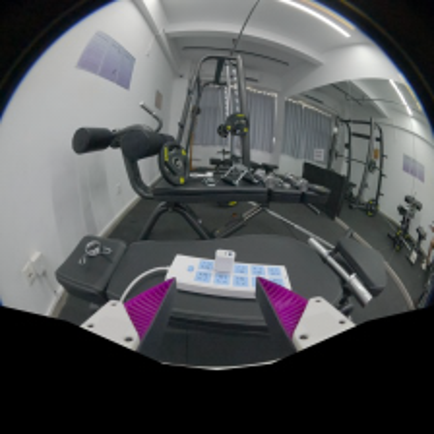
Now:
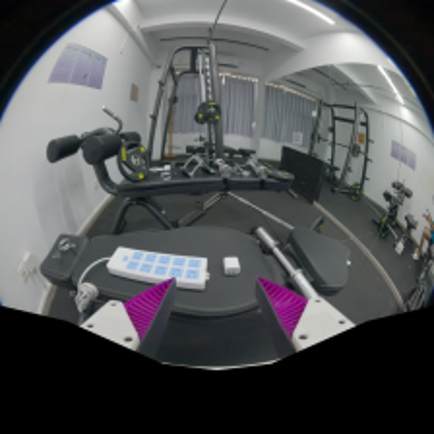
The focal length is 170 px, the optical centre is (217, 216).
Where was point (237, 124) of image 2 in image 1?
[257, 140]
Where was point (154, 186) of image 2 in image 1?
[196, 192]
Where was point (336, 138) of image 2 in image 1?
[352, 154]
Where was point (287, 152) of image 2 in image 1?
[309, 167]
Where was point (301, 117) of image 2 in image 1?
[318, 133]
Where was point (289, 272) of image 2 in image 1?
[344, 278]
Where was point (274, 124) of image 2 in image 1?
[293, 140]
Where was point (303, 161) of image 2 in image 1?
[325, 177]
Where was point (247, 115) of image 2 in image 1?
[267, 130]
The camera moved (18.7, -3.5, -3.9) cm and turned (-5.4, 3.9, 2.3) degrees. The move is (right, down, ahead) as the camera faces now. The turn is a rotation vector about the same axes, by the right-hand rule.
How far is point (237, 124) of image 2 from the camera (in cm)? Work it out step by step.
Match in image 1: (257, 140)
Lens distortion: too large to triangulate
Depth by eye ~ 417.3 cm
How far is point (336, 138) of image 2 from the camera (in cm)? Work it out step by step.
Match in image 1: (352, 154)
Lens distortion: too large to triangulate
Depth by eye ~ 372.0 cm
